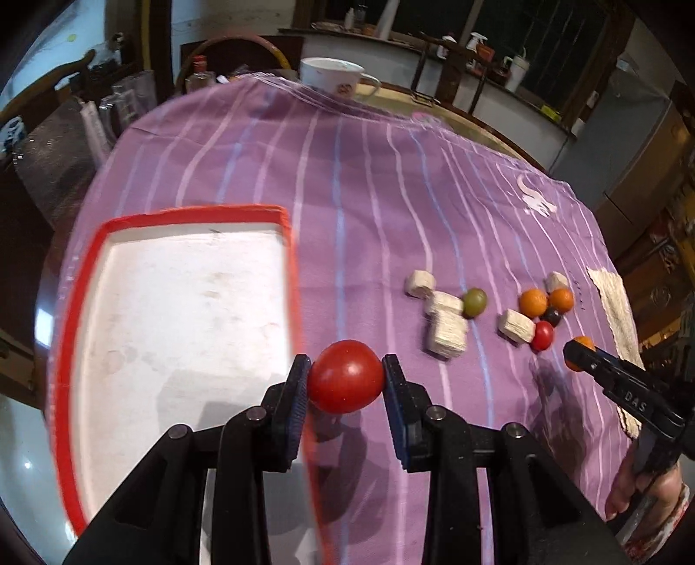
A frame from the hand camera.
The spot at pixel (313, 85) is 0.059 m above the table.
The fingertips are 0.059 m off the table.
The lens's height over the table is 0.188 m.
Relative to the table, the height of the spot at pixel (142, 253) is 0.000 m.
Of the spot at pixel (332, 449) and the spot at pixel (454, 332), the spot at pixel (332, 449) is lower.
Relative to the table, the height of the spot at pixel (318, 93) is 0.048 m.
